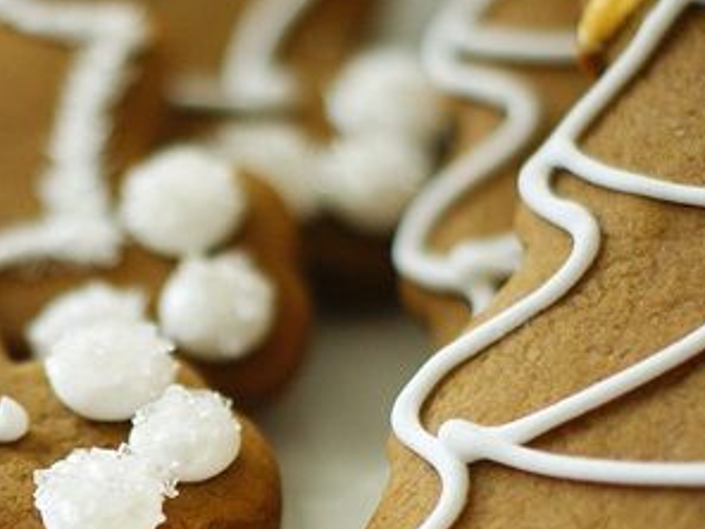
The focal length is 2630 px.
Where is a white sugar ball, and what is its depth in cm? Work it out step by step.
Pixel: (101, 503)
Edge pixels: (36, 508), (172, 494)
Size in pixels = √((172 - 36)² + (508 - 494)²) = 137 px
True size ≈ 1.2 cm
Depth = focal length × true size / size in pixels = 2630 × 1.2 / 137 = 23.0 cm
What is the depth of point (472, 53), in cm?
28.9
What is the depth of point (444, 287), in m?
0.272
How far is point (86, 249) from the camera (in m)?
0.282
